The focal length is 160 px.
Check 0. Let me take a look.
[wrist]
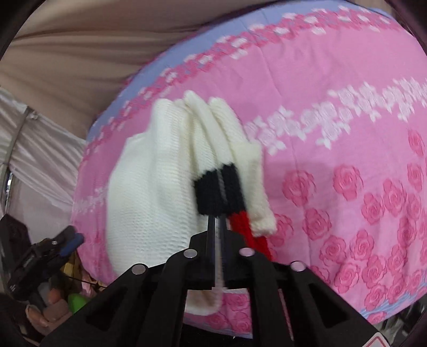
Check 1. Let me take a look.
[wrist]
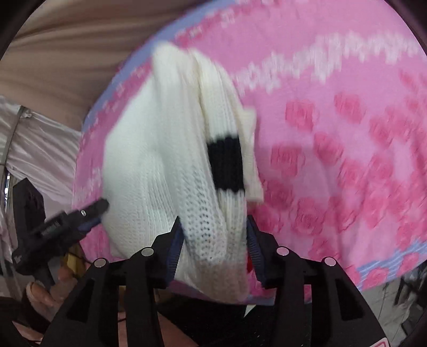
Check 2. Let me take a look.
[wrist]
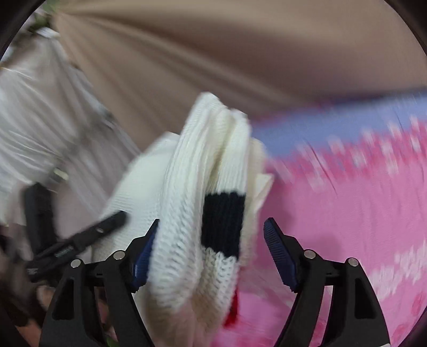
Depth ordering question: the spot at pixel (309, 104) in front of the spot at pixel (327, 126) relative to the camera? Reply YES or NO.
NO
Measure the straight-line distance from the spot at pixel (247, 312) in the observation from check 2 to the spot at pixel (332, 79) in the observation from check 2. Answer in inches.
23.9
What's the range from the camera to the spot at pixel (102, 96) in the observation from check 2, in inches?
21.7
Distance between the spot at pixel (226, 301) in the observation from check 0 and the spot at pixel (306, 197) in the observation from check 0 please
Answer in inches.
5.7
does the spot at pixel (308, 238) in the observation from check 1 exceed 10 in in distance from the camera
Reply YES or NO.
NO
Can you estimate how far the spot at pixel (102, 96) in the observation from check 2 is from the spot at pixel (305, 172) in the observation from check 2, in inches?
32.5
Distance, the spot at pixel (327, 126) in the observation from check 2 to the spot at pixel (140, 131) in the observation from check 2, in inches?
28.2
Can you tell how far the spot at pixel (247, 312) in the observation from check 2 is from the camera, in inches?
8.4
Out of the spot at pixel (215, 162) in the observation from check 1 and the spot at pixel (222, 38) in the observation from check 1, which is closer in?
spot at pixel (215, 162) in the observation from check 1
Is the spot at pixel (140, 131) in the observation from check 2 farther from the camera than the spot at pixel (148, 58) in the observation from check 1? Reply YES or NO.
YES
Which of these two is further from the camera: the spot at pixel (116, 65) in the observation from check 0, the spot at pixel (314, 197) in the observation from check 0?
spot at pixel (116, 65) in the observation from check 0
